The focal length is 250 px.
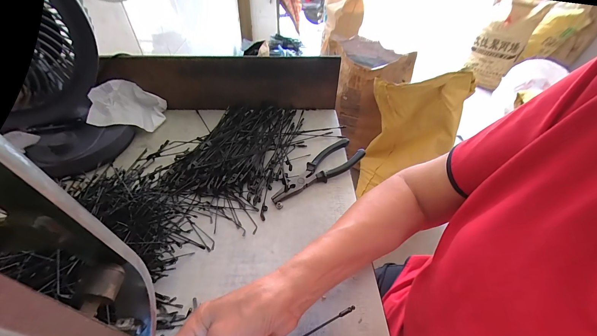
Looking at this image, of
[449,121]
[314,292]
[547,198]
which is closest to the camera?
[547,198]

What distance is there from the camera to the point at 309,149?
1.565ft

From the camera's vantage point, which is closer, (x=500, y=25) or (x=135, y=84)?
(x=135, y=84)

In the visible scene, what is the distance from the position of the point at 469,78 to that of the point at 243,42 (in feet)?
5.391

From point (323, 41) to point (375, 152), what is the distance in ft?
3.210

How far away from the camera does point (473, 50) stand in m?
2.200

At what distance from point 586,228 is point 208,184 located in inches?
15.40

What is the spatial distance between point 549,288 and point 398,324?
20.4cm

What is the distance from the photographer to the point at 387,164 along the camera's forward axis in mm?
1179

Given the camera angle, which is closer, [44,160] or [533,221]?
[533,221]

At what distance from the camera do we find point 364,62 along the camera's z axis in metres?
1.275

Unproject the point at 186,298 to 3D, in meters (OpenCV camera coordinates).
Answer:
(-0.128, 0.151, 0.292)

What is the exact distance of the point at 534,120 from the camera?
0.683ft

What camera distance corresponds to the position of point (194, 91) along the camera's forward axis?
20.78 inches

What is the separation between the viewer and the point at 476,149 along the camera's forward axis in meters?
0.249

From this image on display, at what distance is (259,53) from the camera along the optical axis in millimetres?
1056

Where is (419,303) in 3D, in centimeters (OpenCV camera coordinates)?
(13.5, 15.1, 28.3)

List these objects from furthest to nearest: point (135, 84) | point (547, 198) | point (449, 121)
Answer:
point (449, 121), point (135, 84), point (547, 198)

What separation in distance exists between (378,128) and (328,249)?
1.142 metres

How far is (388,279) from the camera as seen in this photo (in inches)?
16.73

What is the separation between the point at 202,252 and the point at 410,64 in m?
1.148

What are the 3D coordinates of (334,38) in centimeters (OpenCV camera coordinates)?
(15.3, -55.7, 109.0)

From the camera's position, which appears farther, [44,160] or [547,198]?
[44,160]
